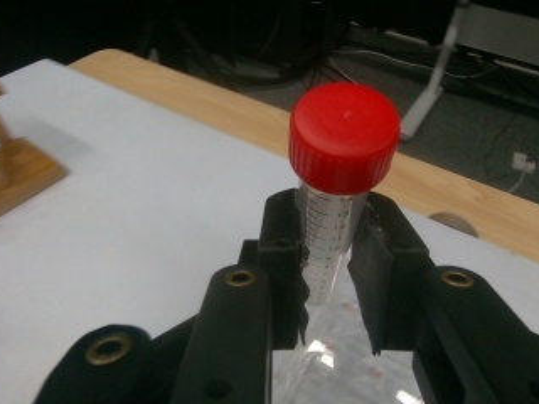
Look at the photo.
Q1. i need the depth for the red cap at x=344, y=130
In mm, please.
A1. The distance from the camera to the red cap at x=344, y=130 is 54 mm.

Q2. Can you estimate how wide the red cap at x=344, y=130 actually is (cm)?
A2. Edge to edge, the red cap at x=344, y=130 spans 1.6 cm.

